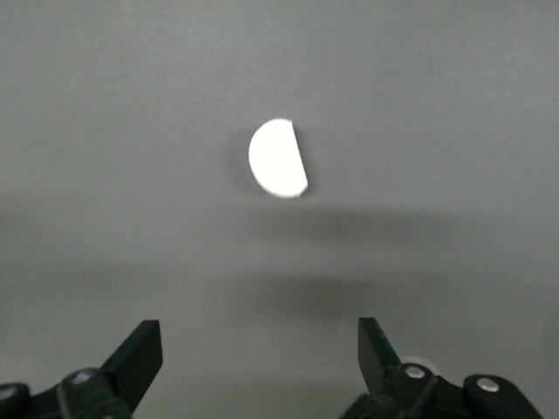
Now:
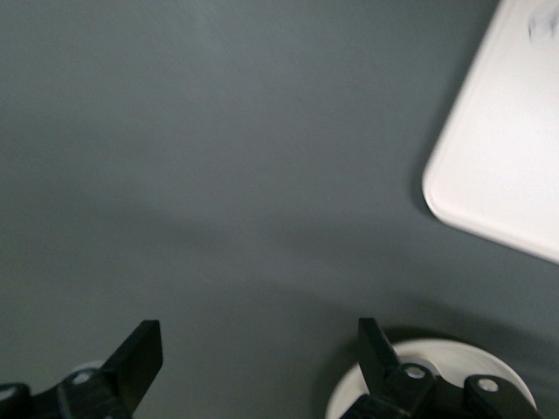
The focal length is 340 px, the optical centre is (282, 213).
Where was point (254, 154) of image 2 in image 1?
[497, 144]
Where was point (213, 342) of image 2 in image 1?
[469, 345]
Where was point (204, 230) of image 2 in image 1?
[452, 235]
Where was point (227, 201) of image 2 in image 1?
[473, 199]
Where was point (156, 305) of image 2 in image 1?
[407, 325]
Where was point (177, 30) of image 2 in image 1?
[405, 38]
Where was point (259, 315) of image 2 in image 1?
[515, 304]
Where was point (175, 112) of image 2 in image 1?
[411, 122]
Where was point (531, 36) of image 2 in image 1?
out of view
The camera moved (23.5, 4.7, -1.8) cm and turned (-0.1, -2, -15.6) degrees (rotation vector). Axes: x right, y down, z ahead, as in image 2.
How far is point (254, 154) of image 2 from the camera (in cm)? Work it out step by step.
Same point in image 1: (497, 144)
Lens distortion: small
With the camera's turn undone = (497, 144) rotated by (0.1, 2, 15.6) degrees = (525, 205)
Shift in x = 525 − 254 = 271 px
Pixels from centre = 525 − 282 = 243 px
Depth = (focal length × move right − pixels from centre × move ahead) / shift = (340 × 23.5 − 243 × (-1.8)) / 271 = (7990 − (-437.4)) / 271 = 8427.4 / 271 = 31.1 cm
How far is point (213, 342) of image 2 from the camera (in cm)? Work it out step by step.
Same point in image 1: (469, 345)
Lens distortion: small
With the camera's turn undone = (469, 345) rotated by (0.1, 2, 15.6) degrees = (441, 395)
Shift in x = 441 − 213 = 228 px
Pixels from centre = 441 − 282 = 159 px
Depth = (focal length × move right − pixels from centre × move ahead) / shift = (340 × 23.5 − 159 × (-1.8)) / 228 = (7990 − (-286.2)) / 228 = 8276.2 / 228 = 36.3 cm
